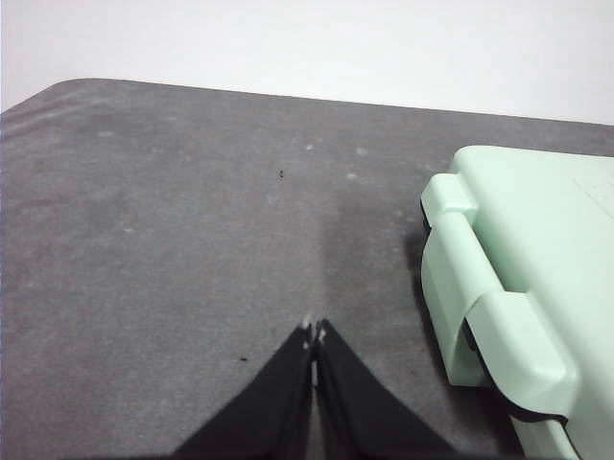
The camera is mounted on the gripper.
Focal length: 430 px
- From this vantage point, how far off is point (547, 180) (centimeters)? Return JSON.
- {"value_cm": 28.9}
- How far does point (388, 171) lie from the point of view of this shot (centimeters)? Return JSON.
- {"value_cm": 48.9}
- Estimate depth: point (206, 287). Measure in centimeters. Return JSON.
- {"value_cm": 30.5}
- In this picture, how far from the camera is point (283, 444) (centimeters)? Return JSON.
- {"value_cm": 7.5}
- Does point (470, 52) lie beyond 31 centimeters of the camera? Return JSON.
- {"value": true}
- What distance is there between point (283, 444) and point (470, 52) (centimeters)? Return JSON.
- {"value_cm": 69.7}
